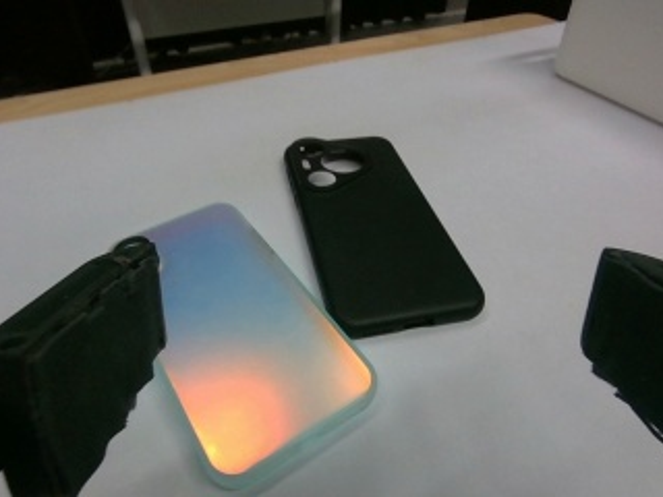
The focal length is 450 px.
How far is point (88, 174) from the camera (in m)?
0.298
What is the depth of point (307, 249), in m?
0.252
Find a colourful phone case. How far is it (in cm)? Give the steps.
Position in the image: (268, 371)
Endpoints: (167, 371), (317, 307)
Apparent span = √((317 − 167)² + (371 − 307)²) = 163 px
Actual span ≈ 7.3 cm
Distance from the camera = focal length × actual span / apparent span = 450 × 7.3 / 163 = 20.2 cm
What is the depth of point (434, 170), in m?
0.314
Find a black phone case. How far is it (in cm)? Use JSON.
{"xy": [394, 274], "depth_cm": 22.6}
